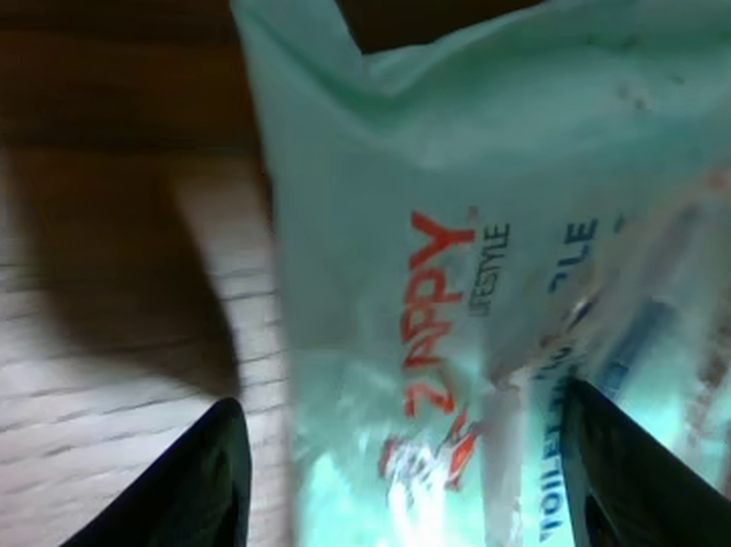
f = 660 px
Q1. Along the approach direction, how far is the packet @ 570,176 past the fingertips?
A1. 1.6 cm

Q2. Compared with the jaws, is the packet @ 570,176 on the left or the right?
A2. right

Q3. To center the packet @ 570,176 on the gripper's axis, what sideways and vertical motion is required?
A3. 2.6 cm right; 3.7 cm up

